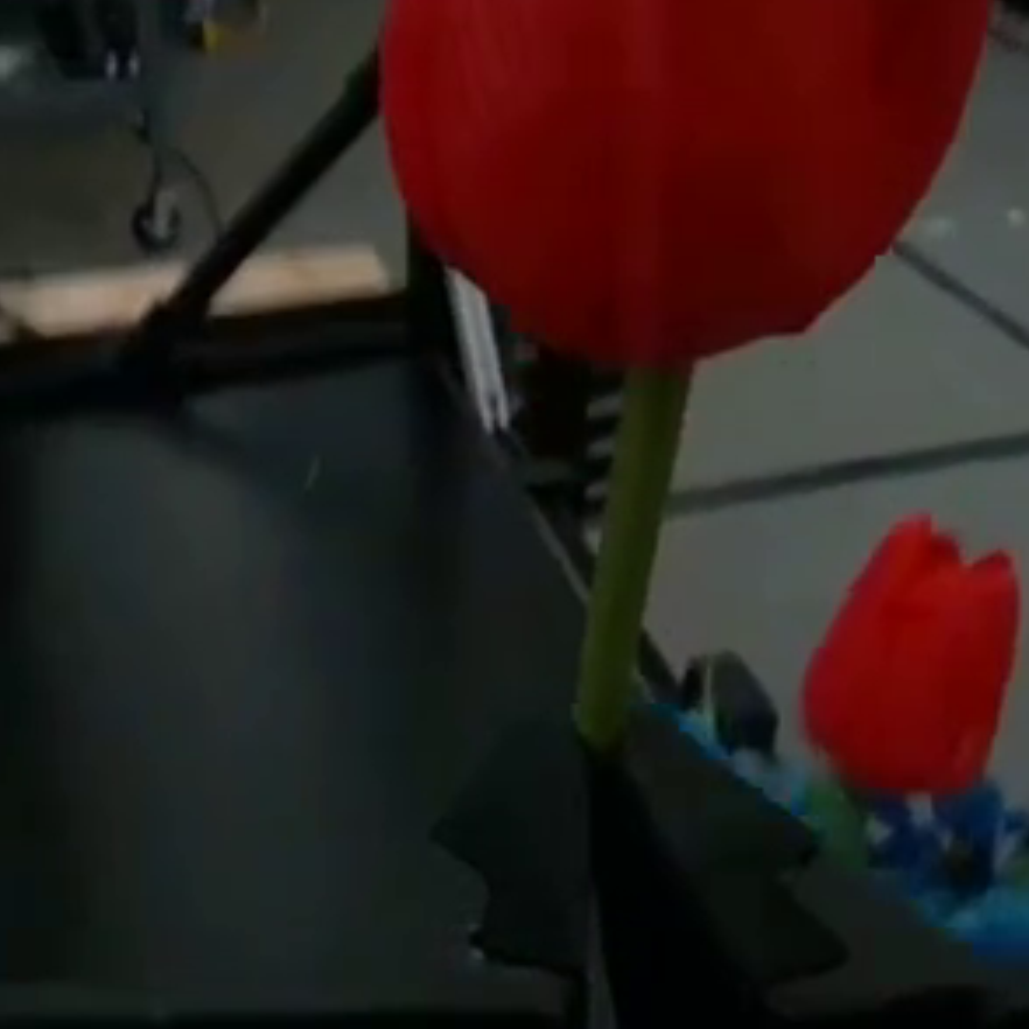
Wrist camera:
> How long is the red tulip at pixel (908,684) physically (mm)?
44 mm
